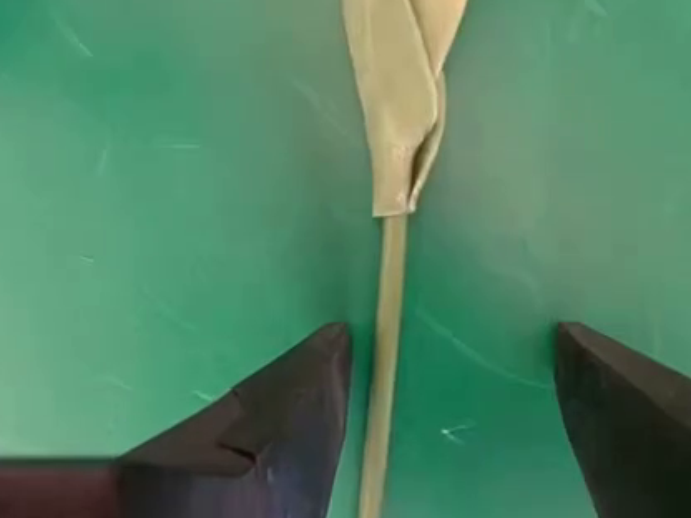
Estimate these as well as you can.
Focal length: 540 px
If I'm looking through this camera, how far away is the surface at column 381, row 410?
10 centimetres
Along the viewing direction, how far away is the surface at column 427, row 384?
10 centimetres
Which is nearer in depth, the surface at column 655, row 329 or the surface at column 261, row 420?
The surface at column 261, row 420
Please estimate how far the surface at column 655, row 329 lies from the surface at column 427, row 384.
4 centimetres
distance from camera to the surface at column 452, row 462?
10 centimetres
